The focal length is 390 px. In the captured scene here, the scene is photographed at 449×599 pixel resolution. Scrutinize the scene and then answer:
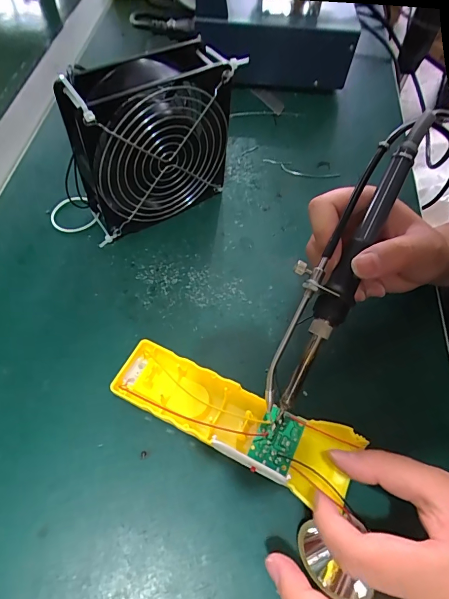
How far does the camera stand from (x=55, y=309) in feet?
1.00

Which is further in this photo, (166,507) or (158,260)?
(158,260)

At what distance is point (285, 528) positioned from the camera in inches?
9.32

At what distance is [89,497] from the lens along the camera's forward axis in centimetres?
24.1

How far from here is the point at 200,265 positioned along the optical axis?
33.3cm

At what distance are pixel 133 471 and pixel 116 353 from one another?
0.280 ft

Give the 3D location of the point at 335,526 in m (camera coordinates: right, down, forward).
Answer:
(0.052, 0.106, 0.181)

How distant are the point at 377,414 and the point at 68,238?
290mm

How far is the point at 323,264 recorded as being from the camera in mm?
228

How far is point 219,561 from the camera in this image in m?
0.23

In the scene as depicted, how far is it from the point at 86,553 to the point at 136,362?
0.385 feet

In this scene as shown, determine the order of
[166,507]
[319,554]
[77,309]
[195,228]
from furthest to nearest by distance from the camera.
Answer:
1. [195,228]
2. [77,309]
3. [166,507]
4. [319,554]

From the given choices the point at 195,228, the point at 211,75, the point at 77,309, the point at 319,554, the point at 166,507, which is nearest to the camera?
the point at 319,554

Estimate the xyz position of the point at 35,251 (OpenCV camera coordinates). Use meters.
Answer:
(-0.161, -0.041, 0.331)

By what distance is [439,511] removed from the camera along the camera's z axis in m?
0.19

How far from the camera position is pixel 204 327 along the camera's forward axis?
0.30 metres

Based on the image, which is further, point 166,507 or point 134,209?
point 134,209

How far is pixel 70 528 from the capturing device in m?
0.23

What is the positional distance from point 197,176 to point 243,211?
0.06m

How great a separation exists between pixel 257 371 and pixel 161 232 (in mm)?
154

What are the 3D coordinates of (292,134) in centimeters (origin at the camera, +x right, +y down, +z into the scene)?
(7.4, -17.9, 42.1)

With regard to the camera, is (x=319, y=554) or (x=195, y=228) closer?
(x=319, y=554)

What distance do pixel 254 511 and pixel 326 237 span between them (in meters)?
0.18
